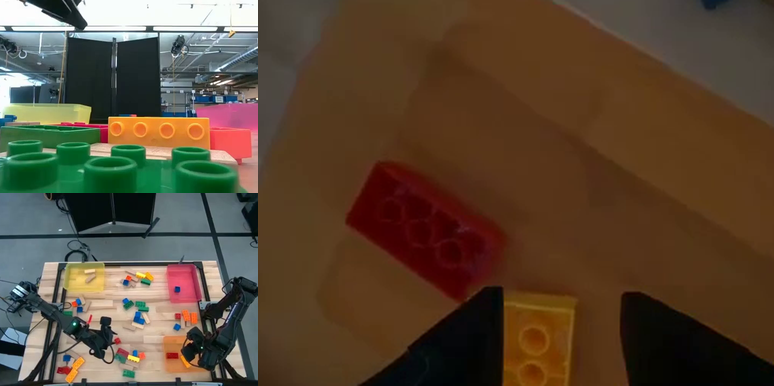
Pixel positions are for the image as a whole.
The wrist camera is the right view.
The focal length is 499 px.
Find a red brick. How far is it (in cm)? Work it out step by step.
Pixel: (420, 228)
Edge pixels: (363, 185), (491, 273)
Span in the image = sqrt((491 - 363)^2 + (273 - 185)^2) = 155 px
True span ≈ 6.8 cm
Distance from the camera = focal length * true span / span in the image = 499 * 6.8 / 155 = 21.9 cm
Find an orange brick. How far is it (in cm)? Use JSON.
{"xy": [535, 366], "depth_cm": 21.3}
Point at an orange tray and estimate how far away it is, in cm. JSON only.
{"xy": [685, 233], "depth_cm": 21.6}
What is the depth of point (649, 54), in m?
0.209
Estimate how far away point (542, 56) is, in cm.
21.8
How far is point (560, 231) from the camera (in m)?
0.227
